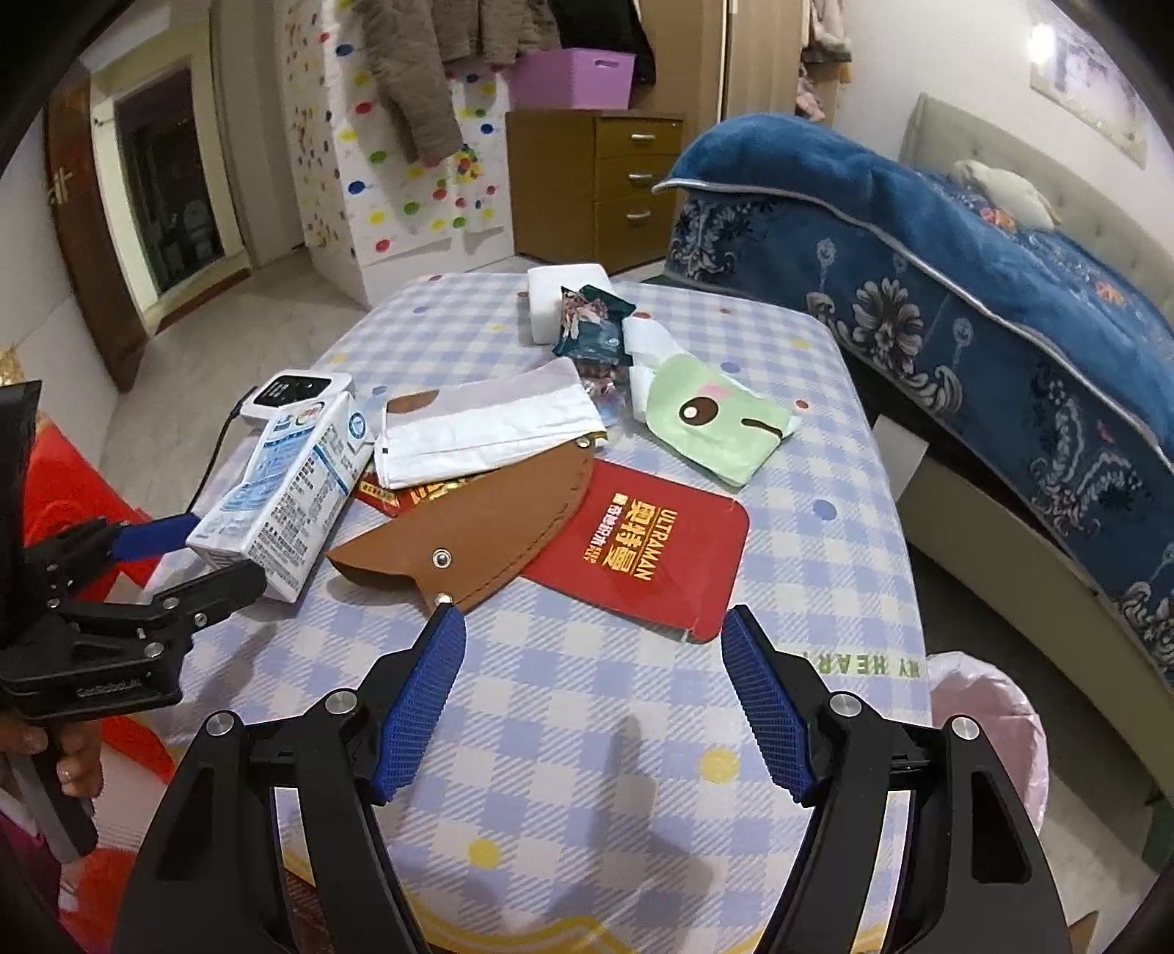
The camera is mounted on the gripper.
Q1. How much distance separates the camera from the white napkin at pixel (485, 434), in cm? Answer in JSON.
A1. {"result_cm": 23.4}

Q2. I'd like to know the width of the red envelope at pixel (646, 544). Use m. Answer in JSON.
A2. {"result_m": 0.082}

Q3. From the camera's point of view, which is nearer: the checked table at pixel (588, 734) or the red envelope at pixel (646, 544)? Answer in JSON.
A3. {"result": "checked table"}

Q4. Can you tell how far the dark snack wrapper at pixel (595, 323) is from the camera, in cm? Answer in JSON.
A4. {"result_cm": 28.5}

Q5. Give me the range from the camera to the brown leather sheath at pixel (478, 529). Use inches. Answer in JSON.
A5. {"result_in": 7.8}

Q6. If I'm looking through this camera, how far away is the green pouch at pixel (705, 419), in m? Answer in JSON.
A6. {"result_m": 0.254}

